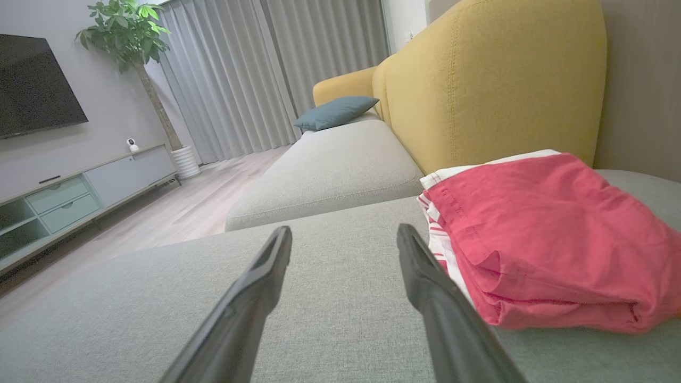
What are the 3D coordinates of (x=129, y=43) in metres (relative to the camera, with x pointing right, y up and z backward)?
(-2.216, 1.776, -2.628)

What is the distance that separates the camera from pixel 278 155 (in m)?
3.253

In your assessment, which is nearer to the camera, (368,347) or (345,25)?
(368,347)

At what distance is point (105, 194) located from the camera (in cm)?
210.4

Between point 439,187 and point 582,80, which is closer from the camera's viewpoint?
point 439,187

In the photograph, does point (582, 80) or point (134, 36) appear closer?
point (582, 80)

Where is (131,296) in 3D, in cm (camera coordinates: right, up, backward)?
(-29.5, -11.7, -36.1)

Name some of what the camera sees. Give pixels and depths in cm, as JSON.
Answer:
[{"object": "garment", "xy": [543, 240], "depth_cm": 19.3}, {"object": "TV stand", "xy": [80, 197], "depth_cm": 191.6}]

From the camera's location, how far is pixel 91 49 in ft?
8.179

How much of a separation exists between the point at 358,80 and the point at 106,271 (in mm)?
2642

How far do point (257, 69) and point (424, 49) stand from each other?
348.1 cm

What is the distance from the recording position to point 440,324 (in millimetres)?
70

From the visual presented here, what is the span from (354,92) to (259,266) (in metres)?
2.872

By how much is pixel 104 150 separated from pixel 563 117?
345.3 cm

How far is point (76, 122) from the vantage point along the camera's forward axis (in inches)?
86.88

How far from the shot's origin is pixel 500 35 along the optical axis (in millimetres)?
431

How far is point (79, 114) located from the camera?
224.1cm

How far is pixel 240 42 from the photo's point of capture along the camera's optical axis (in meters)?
3.292
